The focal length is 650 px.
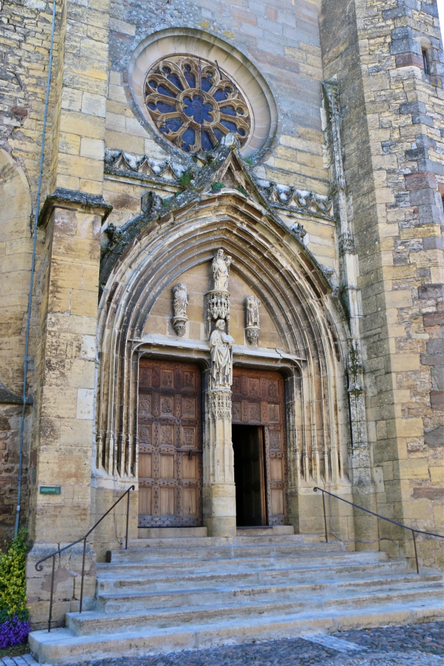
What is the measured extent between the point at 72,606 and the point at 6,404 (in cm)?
255

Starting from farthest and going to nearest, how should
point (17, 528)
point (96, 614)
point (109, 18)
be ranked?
point (109, 18)
point (17, 528)
point (96, 614)

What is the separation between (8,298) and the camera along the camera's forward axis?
27.7 ft

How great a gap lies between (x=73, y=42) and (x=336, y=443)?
6740 mm

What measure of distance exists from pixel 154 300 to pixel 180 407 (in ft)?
5.30

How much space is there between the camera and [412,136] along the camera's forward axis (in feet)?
34.3

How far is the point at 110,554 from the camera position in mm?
7727

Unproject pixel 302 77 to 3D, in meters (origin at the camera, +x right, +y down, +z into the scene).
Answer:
(1.49, -4.72, 11.99)

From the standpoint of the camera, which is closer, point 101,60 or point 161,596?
point 161,596

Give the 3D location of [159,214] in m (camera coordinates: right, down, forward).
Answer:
(-0.88, -1.67, 9.16)

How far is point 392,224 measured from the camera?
1017cm

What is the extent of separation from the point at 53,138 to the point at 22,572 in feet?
18.3

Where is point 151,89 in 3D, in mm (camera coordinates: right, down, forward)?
(-1176, -4071, 10859)

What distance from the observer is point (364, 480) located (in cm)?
954

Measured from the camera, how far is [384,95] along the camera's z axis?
35.4ft

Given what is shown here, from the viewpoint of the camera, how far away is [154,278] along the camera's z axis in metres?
9.25

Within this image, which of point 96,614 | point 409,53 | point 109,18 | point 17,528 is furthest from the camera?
point 409,53

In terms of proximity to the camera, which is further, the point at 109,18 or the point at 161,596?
the point at 109,18

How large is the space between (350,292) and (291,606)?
17.1 feet

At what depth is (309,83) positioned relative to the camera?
39.4ft

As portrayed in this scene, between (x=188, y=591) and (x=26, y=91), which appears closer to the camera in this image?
(x=188, y=591)

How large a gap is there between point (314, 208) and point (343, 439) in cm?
388

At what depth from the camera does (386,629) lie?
263 inches
